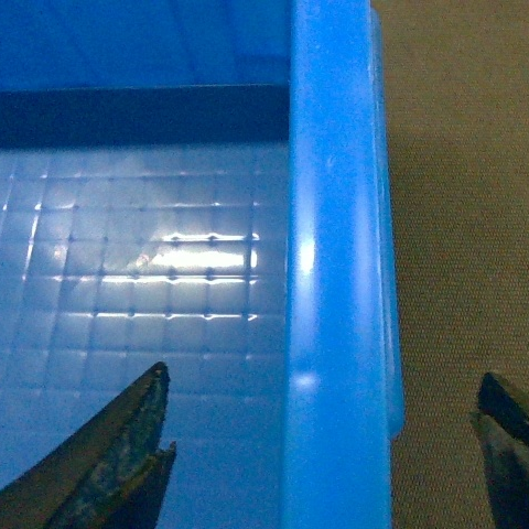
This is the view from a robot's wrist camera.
The blue crate at column 184, row 212 sits twenty-six centimetres from the camera.
With the gripper as reference, the blue crate at column 184, row 212 sits to the left.
